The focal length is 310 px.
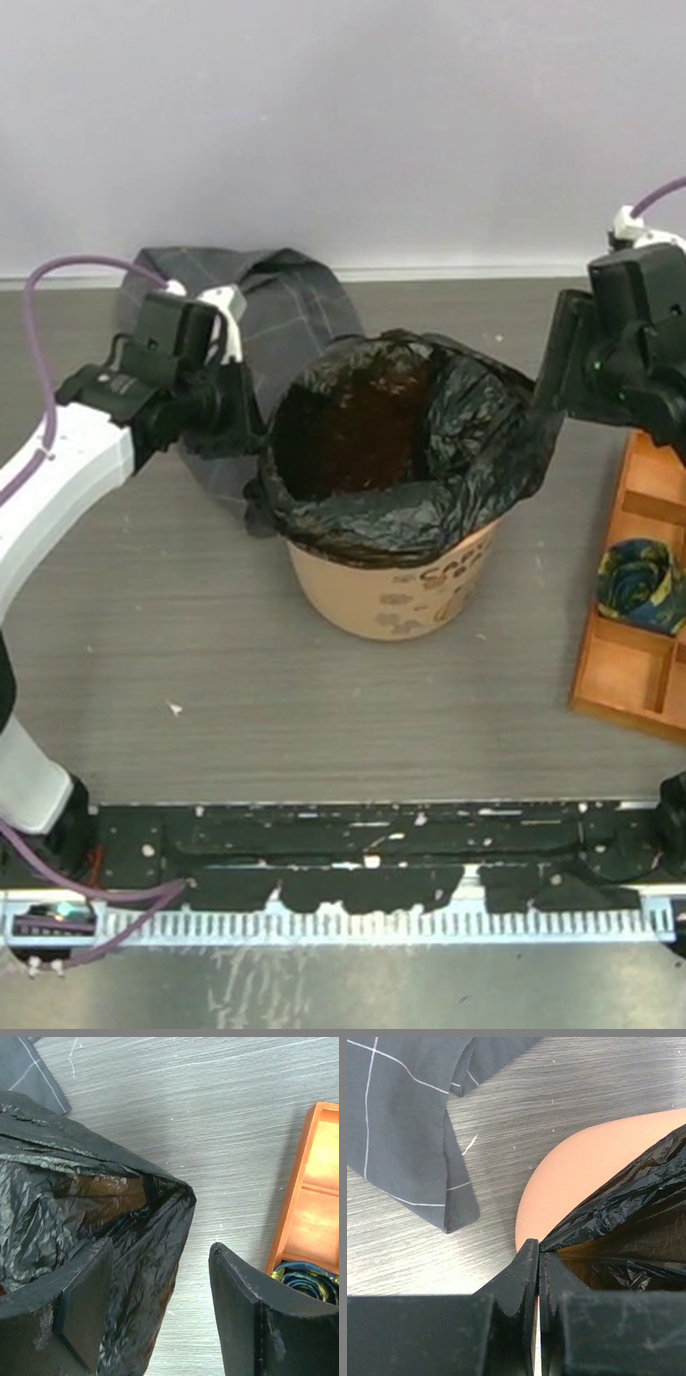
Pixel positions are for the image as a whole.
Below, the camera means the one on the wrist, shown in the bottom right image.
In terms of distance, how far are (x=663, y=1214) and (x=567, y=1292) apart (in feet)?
0.211

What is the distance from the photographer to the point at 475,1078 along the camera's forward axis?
10.41 inches

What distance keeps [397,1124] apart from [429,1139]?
0.090 ft

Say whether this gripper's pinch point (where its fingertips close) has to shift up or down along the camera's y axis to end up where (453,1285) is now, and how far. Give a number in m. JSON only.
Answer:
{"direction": "down", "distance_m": 0.057}

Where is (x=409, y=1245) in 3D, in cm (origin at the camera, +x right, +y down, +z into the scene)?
(-9.4, 3.5, 27.8)

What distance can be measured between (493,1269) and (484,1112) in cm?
14.9

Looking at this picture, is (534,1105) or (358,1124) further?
(534,1105)

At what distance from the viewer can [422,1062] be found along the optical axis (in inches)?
9.28

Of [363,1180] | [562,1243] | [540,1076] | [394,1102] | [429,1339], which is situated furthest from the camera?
[540,1076]

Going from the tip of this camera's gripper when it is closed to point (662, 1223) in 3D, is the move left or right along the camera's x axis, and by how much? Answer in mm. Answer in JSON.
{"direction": "right", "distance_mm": 49}

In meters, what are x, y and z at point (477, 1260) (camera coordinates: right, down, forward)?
(-0.037, 0.053, 0.300)

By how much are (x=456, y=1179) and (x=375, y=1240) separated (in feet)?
0.280

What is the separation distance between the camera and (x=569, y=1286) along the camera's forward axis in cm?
8.6

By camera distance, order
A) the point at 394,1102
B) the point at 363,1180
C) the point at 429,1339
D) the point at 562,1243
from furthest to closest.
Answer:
the point at 363,1180
the point at 394,1102
the point at 562,1243
the point at 429,1339

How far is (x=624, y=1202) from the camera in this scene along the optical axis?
4.75 inches

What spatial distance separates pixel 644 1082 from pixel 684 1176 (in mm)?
247

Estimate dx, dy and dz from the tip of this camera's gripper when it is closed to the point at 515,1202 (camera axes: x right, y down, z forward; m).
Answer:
(-0.010, -0.023, 0.151)

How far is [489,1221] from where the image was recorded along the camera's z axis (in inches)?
11.67

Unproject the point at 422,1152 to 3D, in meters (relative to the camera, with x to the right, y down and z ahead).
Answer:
(-0.072, -0.042, 0.244)

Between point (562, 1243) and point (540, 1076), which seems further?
point (540, 1076)

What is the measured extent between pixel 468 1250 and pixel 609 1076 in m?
0.224

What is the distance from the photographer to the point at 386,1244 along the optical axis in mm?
272

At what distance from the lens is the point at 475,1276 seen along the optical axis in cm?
30.3

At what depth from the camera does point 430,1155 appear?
9.79 inches

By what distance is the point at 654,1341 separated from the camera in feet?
0.097

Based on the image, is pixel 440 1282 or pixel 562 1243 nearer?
pixel 562 1243

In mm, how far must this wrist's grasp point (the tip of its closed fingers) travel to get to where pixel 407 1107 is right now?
156
